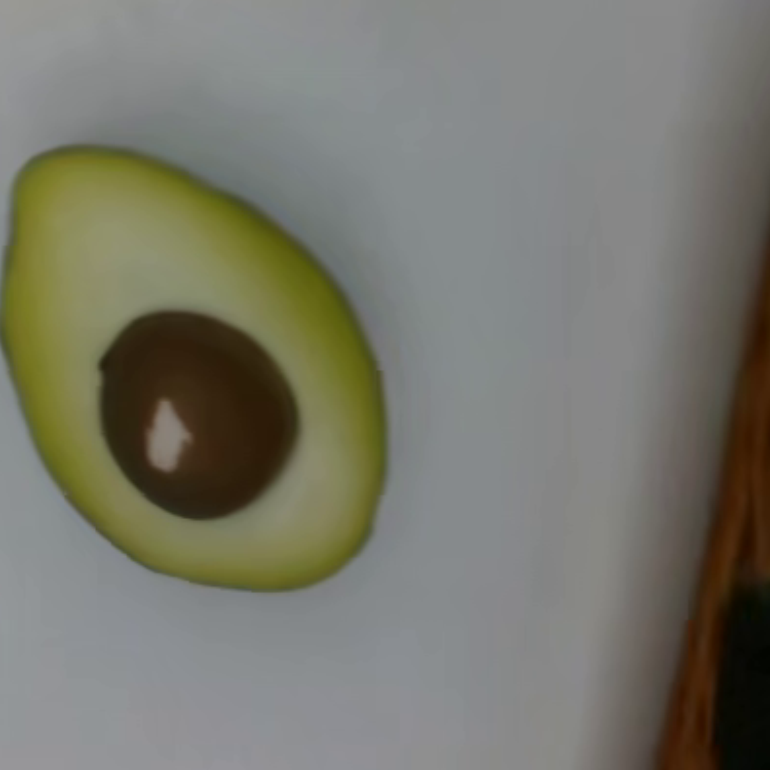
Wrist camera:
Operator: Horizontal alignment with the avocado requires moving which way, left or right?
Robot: left
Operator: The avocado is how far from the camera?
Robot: 20.0 centimeters
